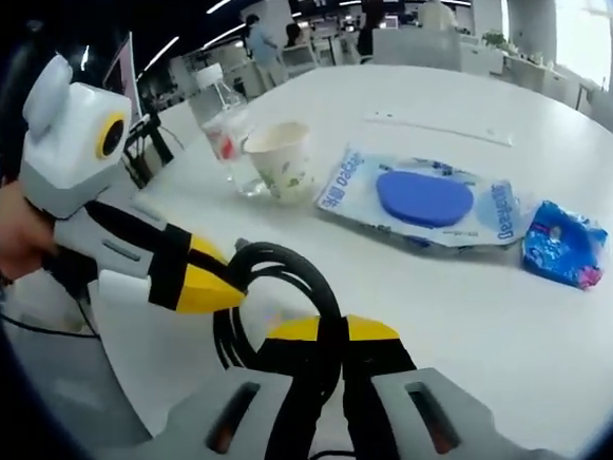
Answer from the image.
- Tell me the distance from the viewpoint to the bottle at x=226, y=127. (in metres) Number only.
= 0.218
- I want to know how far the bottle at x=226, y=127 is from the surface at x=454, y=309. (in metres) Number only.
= 0.283
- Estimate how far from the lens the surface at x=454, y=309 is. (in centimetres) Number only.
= 14.1
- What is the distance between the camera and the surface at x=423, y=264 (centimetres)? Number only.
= 17.4
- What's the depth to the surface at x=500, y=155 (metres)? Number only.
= 0.227
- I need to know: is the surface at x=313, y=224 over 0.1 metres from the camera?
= yes
